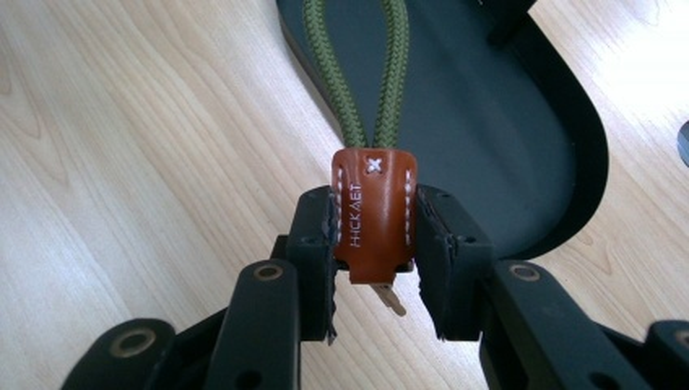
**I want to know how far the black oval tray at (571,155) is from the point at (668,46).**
0.131 m.

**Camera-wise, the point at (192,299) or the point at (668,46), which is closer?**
The point at (192,299).

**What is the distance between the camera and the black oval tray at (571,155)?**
0.266 m.

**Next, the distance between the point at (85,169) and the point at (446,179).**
0.256 m.

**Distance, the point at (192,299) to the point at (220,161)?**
0.097 m.

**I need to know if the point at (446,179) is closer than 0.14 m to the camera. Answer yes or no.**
No.

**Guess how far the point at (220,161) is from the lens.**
0.252 m.

